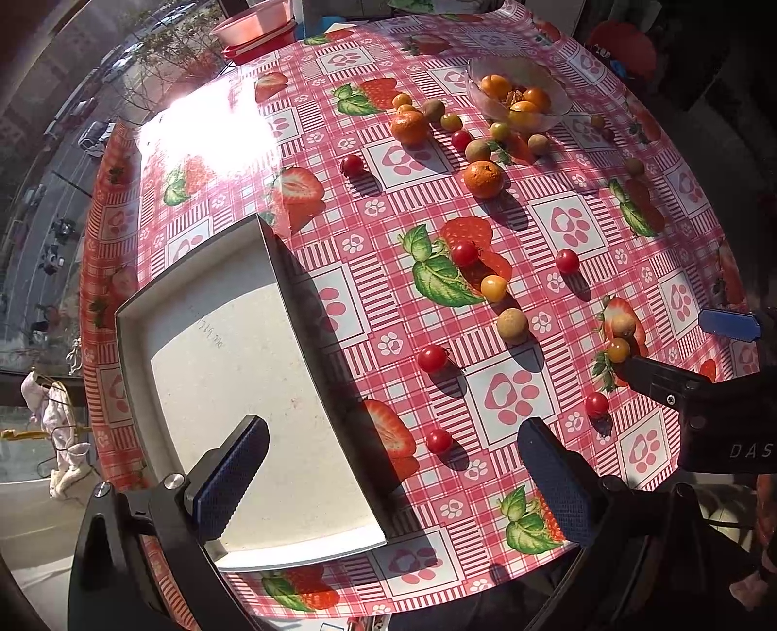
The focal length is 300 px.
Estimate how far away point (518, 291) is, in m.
0.239
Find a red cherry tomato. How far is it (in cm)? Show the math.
Position in the image: (432, 358)
Endpoints: (421, 369), (443, 347)
Size in pixels = sqrt((443 - 421)^2 + (369 - 347)^2) = 31 px
Actual size: about 2.3 cm
Distance = focal length * actual size / size in pixels = 300 * 2.3 / 31 = 22.3 cm
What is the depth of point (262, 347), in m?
0.241
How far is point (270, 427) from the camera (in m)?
0.232
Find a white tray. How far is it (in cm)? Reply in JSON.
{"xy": [209, 347], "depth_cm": 24.4}
